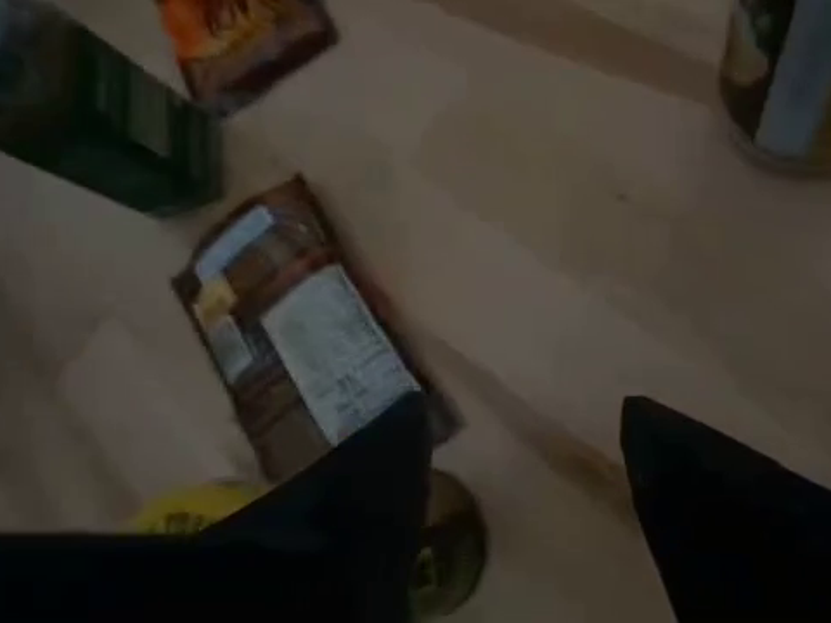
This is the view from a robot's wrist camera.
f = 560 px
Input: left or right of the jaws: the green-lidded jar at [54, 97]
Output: left
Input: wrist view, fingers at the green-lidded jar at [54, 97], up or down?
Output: up
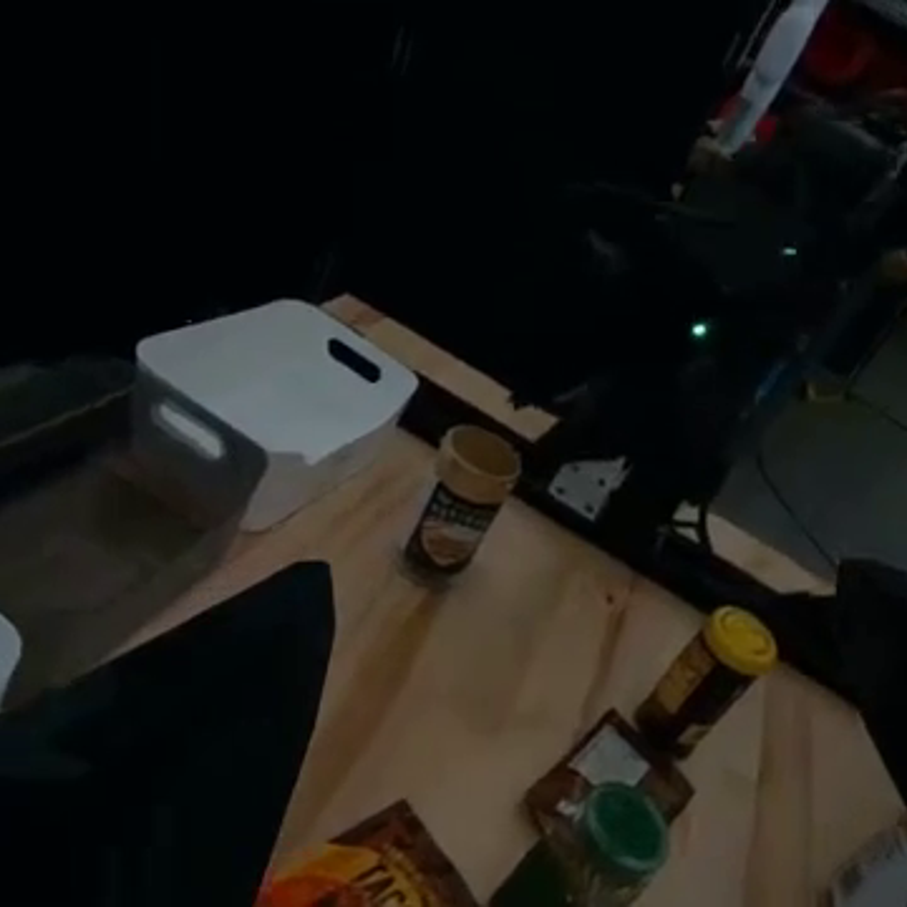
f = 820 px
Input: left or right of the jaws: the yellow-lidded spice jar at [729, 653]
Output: right
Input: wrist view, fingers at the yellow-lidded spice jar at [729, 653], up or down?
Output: down
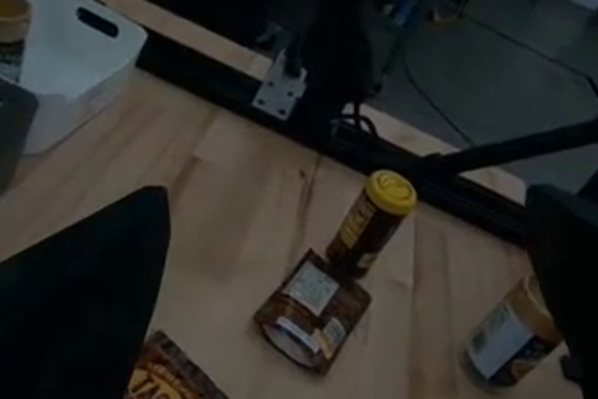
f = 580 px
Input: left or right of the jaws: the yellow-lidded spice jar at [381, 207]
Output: right
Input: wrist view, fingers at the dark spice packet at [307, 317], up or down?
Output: down
